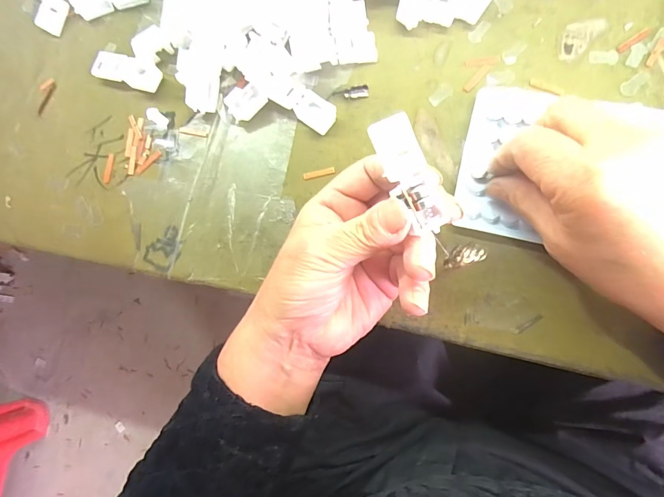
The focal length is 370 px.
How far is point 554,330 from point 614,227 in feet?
0.316

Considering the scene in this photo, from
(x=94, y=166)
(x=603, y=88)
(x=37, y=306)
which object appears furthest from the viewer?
(x=37, y=306)

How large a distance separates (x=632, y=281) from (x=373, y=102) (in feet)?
0.601

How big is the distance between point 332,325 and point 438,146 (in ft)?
0.459

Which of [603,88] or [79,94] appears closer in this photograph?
[603,88]

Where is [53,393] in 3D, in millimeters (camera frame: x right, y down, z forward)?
(-783, 410, 1044)

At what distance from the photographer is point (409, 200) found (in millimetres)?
174

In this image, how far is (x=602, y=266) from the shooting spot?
166 millimetres

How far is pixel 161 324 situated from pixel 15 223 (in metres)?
0.861

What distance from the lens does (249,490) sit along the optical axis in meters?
0.224

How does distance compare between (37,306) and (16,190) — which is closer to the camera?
(16,190)

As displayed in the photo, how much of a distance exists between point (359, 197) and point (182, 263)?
13.6 centimetres

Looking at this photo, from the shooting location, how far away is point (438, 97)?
25.4cm

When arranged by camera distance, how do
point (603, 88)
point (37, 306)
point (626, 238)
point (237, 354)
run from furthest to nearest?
point (37, 306)
point (603, 88)
point (237, 354)
point (626, 238)

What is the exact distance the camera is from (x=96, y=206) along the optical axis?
0.890ft

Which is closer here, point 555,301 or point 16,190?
point 555,301

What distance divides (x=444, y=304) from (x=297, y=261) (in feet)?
0.342

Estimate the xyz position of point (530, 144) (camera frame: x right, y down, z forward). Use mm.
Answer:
(95, -50, 179)

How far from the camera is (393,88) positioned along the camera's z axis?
0.259m

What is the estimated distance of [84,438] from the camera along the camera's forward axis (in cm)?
104.0

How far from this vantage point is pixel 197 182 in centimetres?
26.6

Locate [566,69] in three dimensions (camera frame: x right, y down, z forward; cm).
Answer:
(15.5, -11.8, 24.5)

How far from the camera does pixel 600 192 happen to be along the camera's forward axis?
0.499 ft
